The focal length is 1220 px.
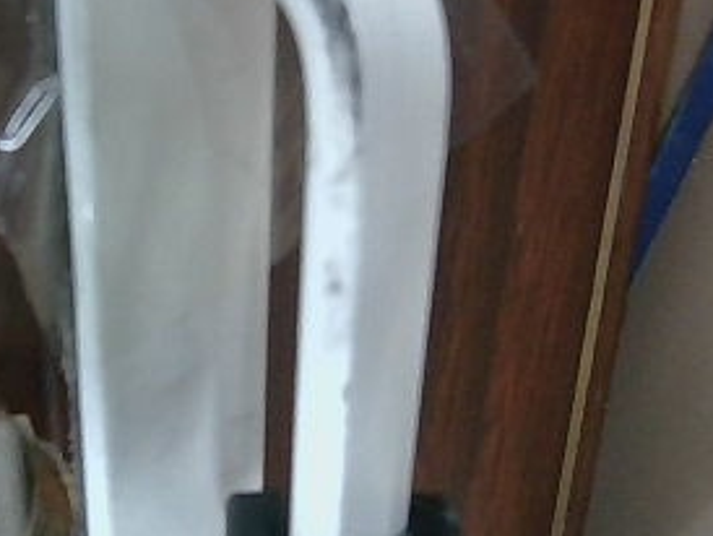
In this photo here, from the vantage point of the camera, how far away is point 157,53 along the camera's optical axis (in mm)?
122

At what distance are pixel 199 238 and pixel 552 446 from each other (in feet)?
0.600

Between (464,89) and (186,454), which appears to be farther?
(464,89)

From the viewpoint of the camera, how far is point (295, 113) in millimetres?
140

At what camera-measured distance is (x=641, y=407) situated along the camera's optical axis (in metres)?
0.306

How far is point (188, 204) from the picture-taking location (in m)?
0.131

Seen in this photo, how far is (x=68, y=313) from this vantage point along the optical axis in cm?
13.2

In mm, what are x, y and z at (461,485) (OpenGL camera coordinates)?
(23, -48, -272)

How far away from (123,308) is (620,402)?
20.3 cm

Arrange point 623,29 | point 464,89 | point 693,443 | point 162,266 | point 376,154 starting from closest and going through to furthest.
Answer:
point 376,154
point 162,266
point 464,89
point 623,29
point 693,443

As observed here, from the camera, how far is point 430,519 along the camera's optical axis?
0.144 metres

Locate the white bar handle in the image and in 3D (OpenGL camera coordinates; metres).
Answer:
[355, 292], at (0.000, -0.002, -0.117)

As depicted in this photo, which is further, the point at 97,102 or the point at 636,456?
the point at 636,456

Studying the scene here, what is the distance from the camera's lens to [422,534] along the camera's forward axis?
141 millimetres

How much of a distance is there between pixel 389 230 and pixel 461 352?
138 mm

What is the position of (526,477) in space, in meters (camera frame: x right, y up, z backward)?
(0.040, -0.050, -0.295)

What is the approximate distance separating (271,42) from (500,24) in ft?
0.317

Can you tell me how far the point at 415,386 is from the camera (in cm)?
12.7
